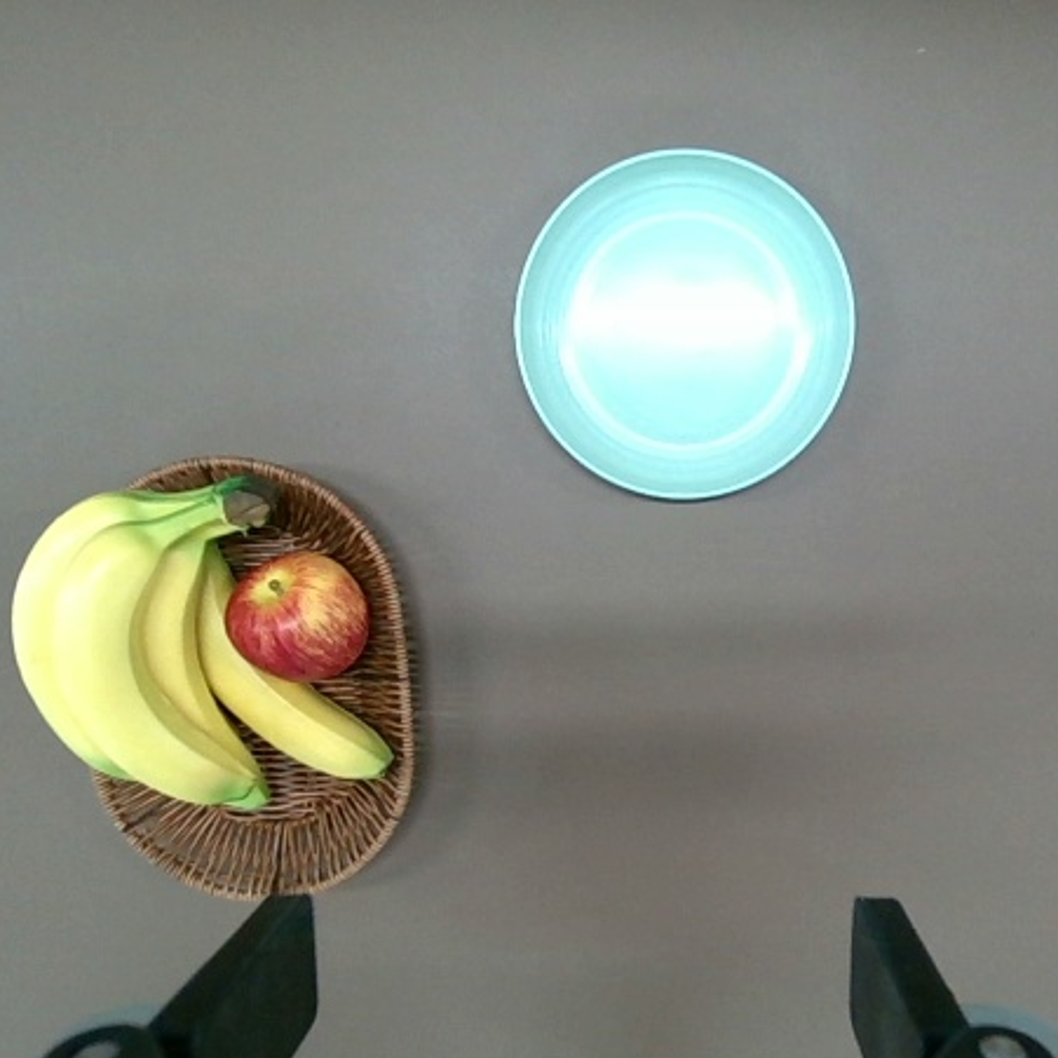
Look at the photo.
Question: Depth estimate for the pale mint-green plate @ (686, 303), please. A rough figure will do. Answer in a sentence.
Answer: From where the picture was taken, the pale mint-green plate @ (686, 303) is about 0.54 meters away.

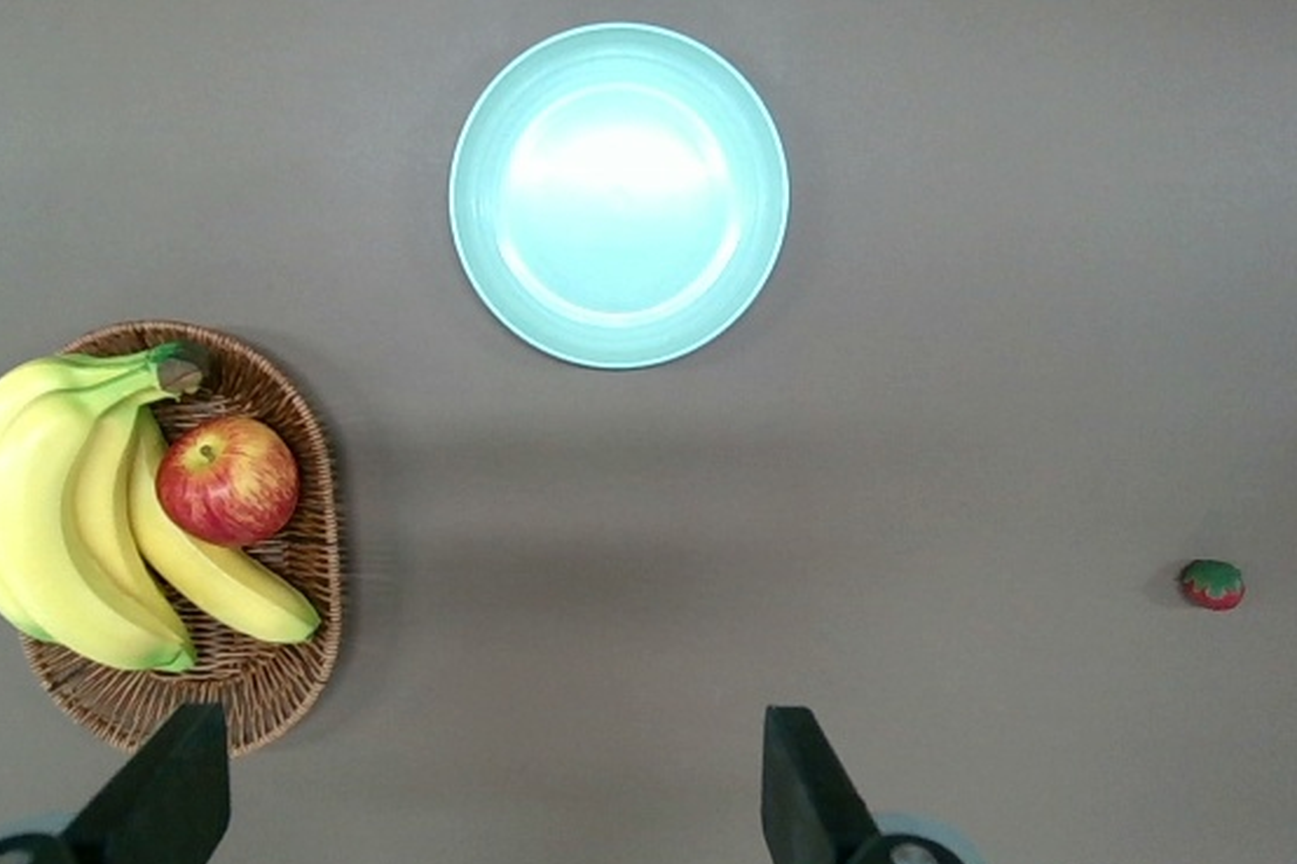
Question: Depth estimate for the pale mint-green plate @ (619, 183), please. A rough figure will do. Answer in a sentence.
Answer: From where the picture was taken, the pale mint-green plate @ (619, 183) is about 0.54 meters away.

